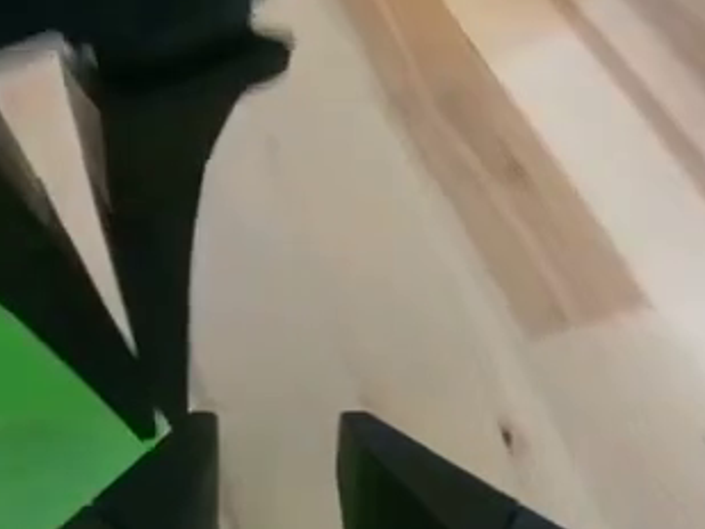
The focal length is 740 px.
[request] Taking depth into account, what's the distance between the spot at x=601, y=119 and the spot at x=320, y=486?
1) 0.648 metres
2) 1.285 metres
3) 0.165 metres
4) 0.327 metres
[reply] 3) 0.165 metres
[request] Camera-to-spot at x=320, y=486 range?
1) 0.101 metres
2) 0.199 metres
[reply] 2) 0.199 metres
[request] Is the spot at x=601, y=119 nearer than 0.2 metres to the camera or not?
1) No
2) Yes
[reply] 1) No
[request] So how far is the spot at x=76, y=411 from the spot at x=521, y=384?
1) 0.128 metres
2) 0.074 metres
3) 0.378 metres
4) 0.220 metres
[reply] 1) 0.128 metres
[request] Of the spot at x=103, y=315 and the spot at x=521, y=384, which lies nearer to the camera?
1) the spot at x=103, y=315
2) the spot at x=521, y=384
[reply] 1) the spot at x=103, y=315
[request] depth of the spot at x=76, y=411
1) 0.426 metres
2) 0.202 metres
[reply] 2) 0.202 metres
